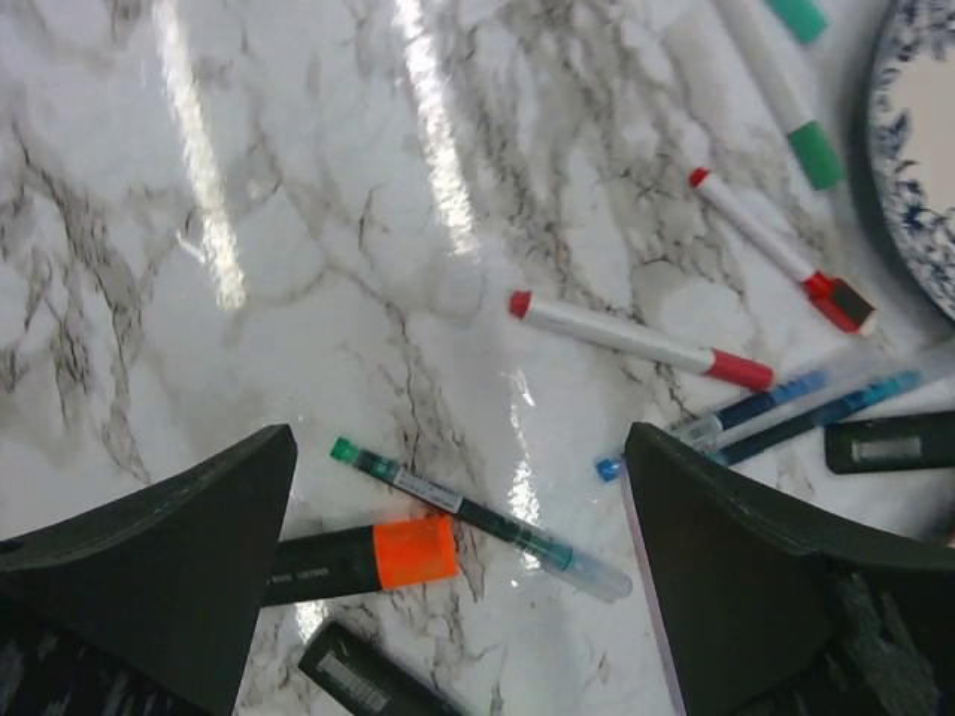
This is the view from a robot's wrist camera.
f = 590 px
Query: Checking alignment with the black highlighter at (x=906, y=440): does the arm go left or right?
Result: Looks like right.
Query: Checking alignment with the orange cap: does the arm go left or right?
Result: Looks like left.
Query: Quick check: fingertips to the orange cap, along the approach axis, how far, in mm?
Result: Roughly 13 mm.
Query: Along the gripper's forward direction, how far do the fingertips have left to the black highlighter at (x=906, y=440), in mm?
Result: Something like 60 mm.
